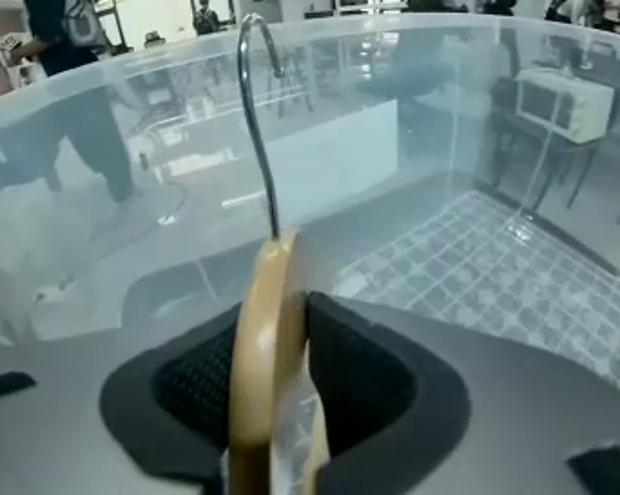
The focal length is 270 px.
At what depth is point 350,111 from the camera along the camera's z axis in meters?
0.242

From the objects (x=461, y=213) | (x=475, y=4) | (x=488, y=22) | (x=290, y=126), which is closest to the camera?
(x=290, y=126)

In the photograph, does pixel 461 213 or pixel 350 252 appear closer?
pixel 350 252

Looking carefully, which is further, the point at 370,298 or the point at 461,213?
the point at 461,213

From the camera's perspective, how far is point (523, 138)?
13.35 inches

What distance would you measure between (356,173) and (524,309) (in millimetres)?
272

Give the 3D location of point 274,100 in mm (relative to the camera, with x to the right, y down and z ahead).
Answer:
(-29, -120, 201)

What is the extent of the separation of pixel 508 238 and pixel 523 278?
0.073 meters

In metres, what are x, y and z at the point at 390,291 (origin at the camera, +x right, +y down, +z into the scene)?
(0.101, 0.057, 0.352)

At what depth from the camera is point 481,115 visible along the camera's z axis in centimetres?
35.2

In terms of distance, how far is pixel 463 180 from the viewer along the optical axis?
42.3 centimetres

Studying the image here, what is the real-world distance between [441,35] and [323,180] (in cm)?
22.5

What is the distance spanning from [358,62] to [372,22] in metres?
0.044

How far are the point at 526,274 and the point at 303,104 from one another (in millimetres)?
368

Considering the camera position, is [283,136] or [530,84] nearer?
[283,136]

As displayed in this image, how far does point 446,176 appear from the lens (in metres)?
0.391

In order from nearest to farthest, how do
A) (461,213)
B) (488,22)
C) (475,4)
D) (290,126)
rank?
(290,126)
(488,22)
(461,213)
(475,4)

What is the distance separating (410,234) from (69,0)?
1.645 m

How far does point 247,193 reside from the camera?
249 mm

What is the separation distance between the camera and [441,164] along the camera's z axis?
365mm

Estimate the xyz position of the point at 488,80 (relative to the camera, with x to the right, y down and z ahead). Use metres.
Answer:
(0.275, -0.228, 0.317)

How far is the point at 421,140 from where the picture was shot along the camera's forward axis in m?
0.316

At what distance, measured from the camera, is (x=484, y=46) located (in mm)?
277
